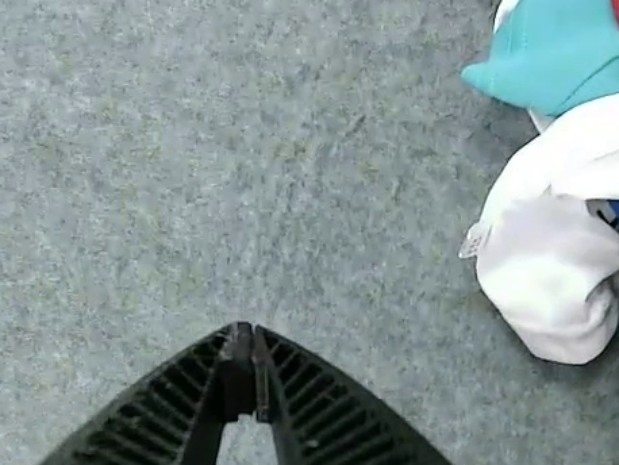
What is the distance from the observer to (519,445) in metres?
0.257

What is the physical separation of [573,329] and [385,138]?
11.1cm

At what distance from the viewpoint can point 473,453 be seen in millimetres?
259

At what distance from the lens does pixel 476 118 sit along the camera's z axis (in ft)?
0.910

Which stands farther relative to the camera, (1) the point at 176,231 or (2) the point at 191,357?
(1) the point at 176,231

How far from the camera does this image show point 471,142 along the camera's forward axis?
27.6 centimetres

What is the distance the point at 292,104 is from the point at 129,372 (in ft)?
0.474

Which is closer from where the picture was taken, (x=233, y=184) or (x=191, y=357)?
(x=191, y=357)

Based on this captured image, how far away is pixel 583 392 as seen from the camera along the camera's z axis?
0.258 metres

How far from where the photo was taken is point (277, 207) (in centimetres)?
28.0

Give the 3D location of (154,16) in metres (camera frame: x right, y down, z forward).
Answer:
(-0.076, -0.105, 0.298)

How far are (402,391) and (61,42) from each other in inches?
9.13

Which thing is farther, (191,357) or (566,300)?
(566,300)

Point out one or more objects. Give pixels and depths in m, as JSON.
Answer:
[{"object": "table", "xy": [64, 127], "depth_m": 0.295}, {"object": "teal shirt", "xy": [562, 33], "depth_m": 0.240}]

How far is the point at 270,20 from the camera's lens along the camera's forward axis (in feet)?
0.963

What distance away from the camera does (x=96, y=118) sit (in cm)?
29.4

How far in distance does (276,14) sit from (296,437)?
0.242m

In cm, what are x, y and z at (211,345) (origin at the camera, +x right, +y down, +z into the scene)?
(-1.9, 2.2, 12.1)
